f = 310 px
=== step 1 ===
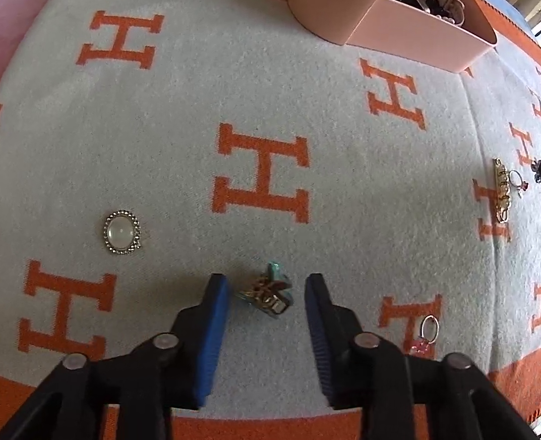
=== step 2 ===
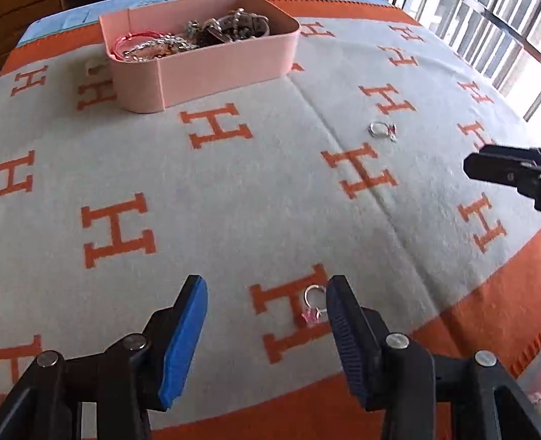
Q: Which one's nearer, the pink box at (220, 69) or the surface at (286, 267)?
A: The surface at (286, 267).
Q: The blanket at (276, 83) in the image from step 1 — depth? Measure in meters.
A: 0.16 meters.
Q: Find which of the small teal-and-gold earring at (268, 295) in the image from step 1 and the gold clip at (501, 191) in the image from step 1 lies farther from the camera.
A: The gold clip.
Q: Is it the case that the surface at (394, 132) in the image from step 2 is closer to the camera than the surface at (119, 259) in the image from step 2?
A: No.
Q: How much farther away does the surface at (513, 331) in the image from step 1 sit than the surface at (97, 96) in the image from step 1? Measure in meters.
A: 0.04 meters.
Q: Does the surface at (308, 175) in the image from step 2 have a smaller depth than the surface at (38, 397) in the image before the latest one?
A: No.
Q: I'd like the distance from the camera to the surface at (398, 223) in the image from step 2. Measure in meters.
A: 0.20 meters.
